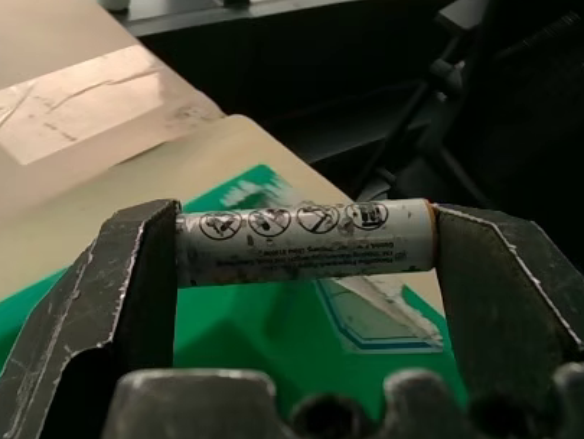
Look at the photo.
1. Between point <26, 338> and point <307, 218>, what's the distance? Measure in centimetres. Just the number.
5.5
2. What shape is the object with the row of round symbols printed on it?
A cylinder
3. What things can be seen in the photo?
A worn battery in a dark gripper, a green surface, a pale tabletop and dark furniture behind.
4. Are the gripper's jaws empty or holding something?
Holding something
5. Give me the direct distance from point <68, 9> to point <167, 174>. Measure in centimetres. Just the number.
16.8
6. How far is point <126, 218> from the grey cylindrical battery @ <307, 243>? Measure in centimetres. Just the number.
3.2
